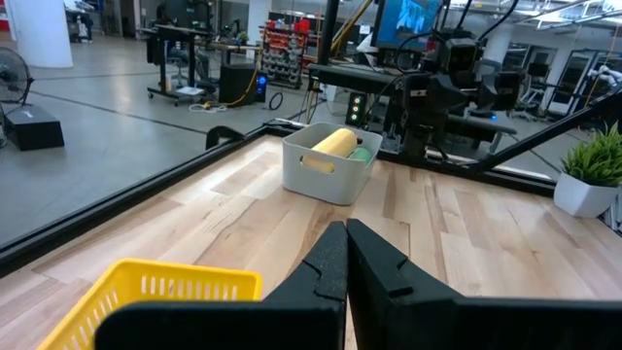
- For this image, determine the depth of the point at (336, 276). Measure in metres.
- Approx. 0.067 metres.
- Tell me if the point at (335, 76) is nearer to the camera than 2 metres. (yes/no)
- Yes.
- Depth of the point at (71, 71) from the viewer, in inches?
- Approx. 207.1 inches.
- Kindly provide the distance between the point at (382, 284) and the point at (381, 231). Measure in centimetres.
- Approx. 39.5 centimetres.
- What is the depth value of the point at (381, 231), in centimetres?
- Approx. 44.6 centimetres.
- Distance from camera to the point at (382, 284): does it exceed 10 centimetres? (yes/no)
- No.
